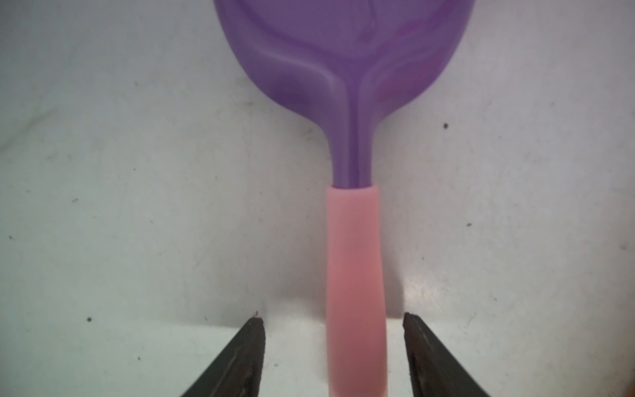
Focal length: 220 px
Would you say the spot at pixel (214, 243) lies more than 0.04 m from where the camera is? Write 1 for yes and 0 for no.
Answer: 1
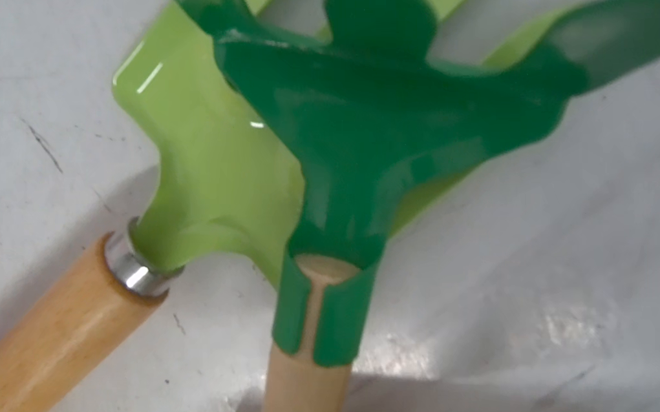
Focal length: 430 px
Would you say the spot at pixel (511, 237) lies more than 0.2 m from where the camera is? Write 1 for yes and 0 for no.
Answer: 0
